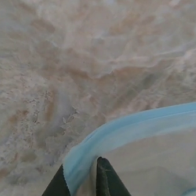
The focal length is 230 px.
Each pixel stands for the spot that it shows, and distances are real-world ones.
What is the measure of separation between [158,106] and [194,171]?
1.75 inches

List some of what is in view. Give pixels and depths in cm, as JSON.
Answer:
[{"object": "blue zipper", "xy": [158, 121], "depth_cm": 14.5}]

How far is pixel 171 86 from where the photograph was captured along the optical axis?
0.151 metres

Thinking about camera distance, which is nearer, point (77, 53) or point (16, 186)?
point (16, 186)

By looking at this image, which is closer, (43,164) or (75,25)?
(43,164)

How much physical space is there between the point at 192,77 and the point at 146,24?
1.86 inches

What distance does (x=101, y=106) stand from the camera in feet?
0.466

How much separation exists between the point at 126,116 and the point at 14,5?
0.345 ft

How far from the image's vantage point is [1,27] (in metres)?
0.144

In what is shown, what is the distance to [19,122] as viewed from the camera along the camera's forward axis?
0.438 feet

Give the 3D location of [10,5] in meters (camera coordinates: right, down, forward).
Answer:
(-0.060, -0.063, 0.148)

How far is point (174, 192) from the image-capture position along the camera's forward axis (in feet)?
0.455

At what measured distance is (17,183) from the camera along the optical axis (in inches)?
4.99

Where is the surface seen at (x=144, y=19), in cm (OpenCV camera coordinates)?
(3.2, -5.4, 15.8)

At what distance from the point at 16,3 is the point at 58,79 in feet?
0.200

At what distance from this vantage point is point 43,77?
14.1 centimetres

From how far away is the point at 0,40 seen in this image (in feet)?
0.467
